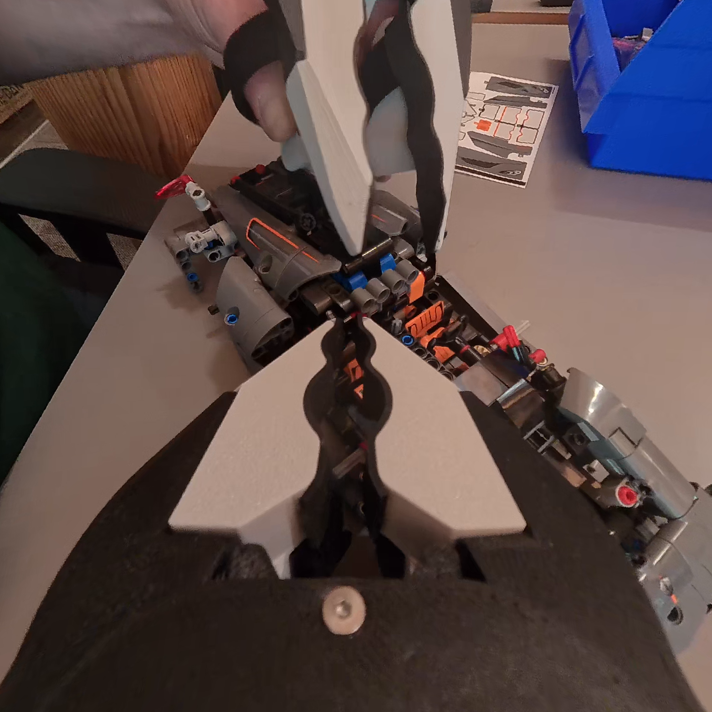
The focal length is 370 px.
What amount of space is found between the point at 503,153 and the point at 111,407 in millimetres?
323

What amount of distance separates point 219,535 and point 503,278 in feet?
0.710

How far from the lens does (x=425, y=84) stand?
0.154 metres

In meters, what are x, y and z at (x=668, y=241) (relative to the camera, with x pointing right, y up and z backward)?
(0.202, 0.074, -0.242)

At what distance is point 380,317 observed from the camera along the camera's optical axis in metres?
0.159

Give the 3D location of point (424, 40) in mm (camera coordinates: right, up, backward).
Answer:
(27, 127, -149)

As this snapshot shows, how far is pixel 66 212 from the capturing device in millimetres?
348

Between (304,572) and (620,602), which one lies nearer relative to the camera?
(620,602)

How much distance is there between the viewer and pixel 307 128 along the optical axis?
13.1cm

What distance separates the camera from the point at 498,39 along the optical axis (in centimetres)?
39.8

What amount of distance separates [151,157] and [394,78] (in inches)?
18.67

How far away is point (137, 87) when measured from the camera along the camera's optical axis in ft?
1.402

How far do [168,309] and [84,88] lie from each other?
421mm

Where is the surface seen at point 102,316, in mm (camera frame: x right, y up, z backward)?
(-151, 23, -215)

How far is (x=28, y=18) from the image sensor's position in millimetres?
194

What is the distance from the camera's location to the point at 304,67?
121 mm

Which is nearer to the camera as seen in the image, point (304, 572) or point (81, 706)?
point (81, 706)

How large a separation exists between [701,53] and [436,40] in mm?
171

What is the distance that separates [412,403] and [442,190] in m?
0.108

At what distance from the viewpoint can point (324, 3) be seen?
0.123 m

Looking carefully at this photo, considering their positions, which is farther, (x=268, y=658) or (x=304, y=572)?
(x=304, y=572)
